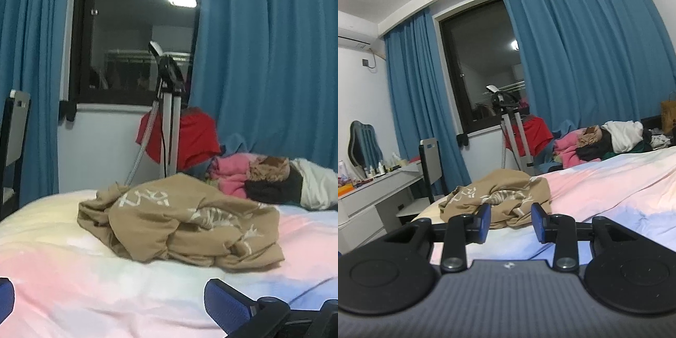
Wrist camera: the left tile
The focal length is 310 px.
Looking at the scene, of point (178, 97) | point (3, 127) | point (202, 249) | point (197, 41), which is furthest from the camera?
point (197, 41)

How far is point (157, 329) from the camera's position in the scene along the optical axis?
0.293 metres

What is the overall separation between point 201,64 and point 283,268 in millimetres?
1333

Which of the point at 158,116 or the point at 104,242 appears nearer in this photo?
the point at 104,242

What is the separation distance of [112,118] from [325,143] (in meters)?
1.296

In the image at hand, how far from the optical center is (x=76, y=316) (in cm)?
29.5

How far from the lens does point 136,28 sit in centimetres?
180.9

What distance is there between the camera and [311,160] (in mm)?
1726

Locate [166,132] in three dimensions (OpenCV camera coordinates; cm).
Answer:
(-0.8, -14.2, 119.9)

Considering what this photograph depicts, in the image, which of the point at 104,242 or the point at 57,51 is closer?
the point at 104,242

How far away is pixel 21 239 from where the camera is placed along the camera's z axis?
442 millimetres

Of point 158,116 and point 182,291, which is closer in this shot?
point 182,291

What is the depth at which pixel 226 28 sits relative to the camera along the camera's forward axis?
1.578 metres

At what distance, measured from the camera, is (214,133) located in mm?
1373

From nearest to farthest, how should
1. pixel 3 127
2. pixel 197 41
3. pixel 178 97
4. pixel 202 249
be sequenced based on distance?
pixel 202 249
pixel 3 127
pixel 178 97
pixel 197 41

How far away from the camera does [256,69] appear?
63.73 inches

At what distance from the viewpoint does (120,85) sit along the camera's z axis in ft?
6.111

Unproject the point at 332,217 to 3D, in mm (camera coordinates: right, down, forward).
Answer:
(439, 112, 724)

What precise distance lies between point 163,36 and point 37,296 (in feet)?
5.883

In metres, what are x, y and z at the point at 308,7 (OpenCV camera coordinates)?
(0.888, -0.992, 1.549)

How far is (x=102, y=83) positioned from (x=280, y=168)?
1.173 m

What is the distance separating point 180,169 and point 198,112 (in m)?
0.279

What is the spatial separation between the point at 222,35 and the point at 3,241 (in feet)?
5.085
